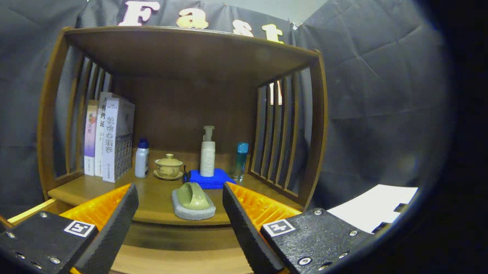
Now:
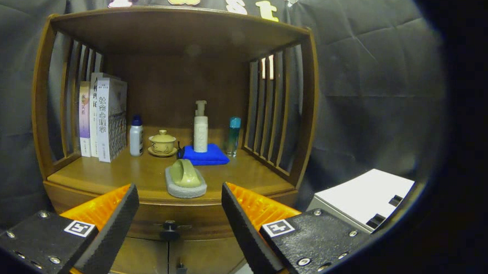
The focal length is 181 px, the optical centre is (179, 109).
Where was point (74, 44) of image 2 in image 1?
[84, 60]
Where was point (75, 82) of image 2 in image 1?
[84, 100]
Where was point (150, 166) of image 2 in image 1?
[155, 188]
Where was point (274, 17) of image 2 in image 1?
[280, 41]
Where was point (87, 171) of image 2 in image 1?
[90, 189]
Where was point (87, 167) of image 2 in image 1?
[90, 185]
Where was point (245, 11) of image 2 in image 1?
[252, 35]
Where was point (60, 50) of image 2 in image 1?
[70, 65]
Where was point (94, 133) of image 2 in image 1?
[99, 153]
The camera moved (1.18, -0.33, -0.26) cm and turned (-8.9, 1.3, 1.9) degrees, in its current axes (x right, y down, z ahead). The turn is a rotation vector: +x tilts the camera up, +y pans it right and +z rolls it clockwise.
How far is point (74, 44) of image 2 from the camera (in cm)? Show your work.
In image 1: (84, 60)
Lens distortion: too large to triangulate
Depth by eye ≈ 38.7 cm
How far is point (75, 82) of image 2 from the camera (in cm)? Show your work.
In image 1: (84, 100)
Lens distortion: too large to triangulate
Depth by eye ≈ 41.3 cm
